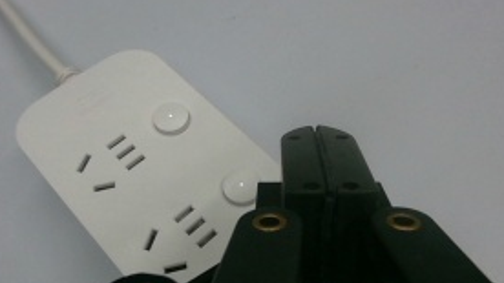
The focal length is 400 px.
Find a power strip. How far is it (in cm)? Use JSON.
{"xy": [132, 183], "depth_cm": 14.8}
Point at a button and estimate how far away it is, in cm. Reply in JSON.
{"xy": [238, 187], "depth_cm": 14.9}
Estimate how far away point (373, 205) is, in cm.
8.4
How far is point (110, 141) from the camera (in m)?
0.156
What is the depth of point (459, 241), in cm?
17.4
